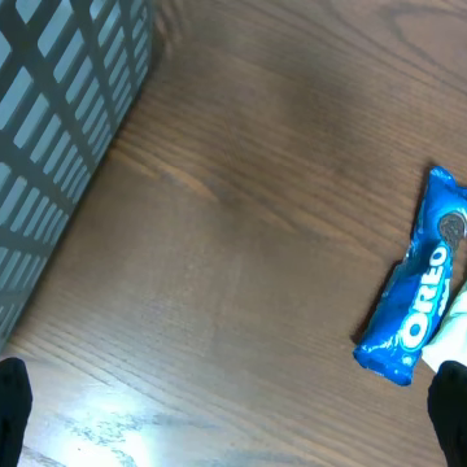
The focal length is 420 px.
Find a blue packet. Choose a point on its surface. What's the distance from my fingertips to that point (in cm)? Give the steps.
Where the fingertips would meet: at (222, 383), depth ≈ 9.5 cm
Blue packet: at (410, 310), depth ≈ 34.2 cm
Forward = object depth − fingertip depth = 34.2 − 9.5 = 24.7 cm
Right of the fingertips ≈ 15.0 cm
Down from the fingertips ≈ 2.8 cm
Straight-line distance = √(forward² + right² + down²) = √(24.7² + 15.0² + 2.8²) = 29.0 cm
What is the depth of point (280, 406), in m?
0.36
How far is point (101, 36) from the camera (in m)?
0.25
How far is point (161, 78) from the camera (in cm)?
39.4
